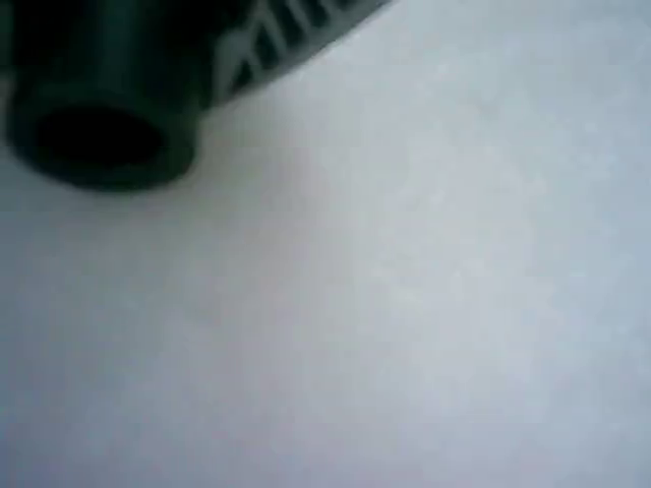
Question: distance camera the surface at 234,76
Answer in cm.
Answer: 7.5 cm

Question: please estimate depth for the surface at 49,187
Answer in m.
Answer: 0.120 m

